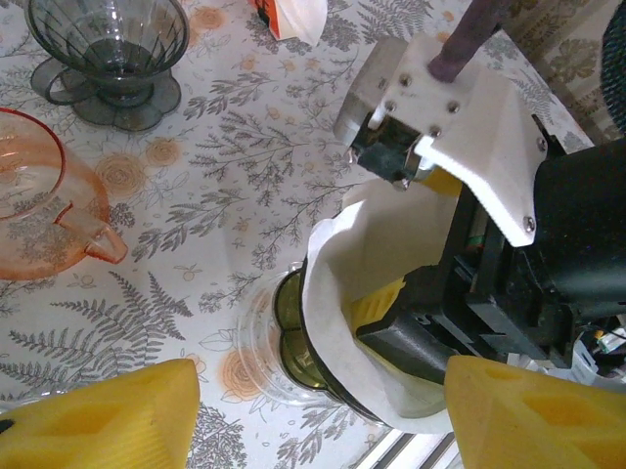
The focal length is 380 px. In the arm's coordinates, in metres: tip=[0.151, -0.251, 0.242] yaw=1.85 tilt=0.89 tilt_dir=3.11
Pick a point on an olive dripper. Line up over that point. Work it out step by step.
Olive dripper: at (291, 330)
Where the gripper would land: (217, 384)
Error right in the image: about 0.028 m
Error up in the image: about 0.028 m
Image right, in the arm's axes = (cos(yaw), sin(yaw)) = (cos(1.85), sin(1.85)) = (-0.276, 0.961)
Image up, in the arm's axes = (-sin(yaw), cos(yaw)) = (-0.961, -0.276)
Move = error right * image right + error up * image up = 0.028 * (-0.276, 0.961) + 0.028 * (-0.961, -0.276) = (-0.035, 0.019) m
Goal = tip + move = (0.151, -0.251) + (-0.035, 0.019) = (0.116, -0.232) m
Length of the move = sqrt((-0.035)^2 + 0.019^2) = 0.040 m
Already lined up (within 0.02 m)? 0.040 >= 0.02, so no
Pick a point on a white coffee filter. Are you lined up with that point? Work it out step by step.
White coffee filter: at (368, 254)
Where the gripper would land: (217, 384)
Error right in the image: about 0.045 m
Error up in the image: about 0.055 m
Image right, in the arm's axes = (cos(yaw), sin(yaw)) = (cos(1.85), sin(1.85)) = (-0.276, 0.961)
Image up, in the arm's axes = (-sin(yaw), cos(yaw)) = (-0.961, -0.276)
Move = error right * image right + error up * image up = 0.045 * (-0.276, 0.961) + 0.055 * (-0.961, -0.276) = (-0.065, 0.028) m
Goal = tip + move = (0.151, -0.251) + (-0.065, 0.028) = (0.086, -0.223) m
Length of the move = sqrt((-0.065)^2 + 0.028^2) = 0.071 m
Lined up (within 0.02 m)? 0.071 >= 0.02, so no
